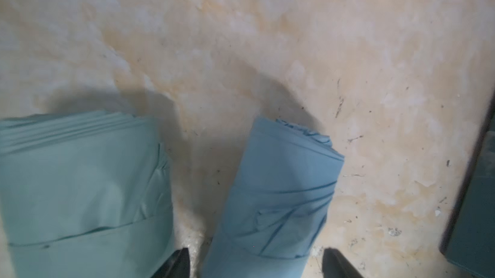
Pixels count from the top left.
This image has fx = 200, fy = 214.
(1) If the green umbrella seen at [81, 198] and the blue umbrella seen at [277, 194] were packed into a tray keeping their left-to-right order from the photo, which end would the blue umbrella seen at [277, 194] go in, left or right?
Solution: Right
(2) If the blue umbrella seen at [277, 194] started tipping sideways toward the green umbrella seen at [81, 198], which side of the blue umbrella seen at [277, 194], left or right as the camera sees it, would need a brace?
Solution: Left
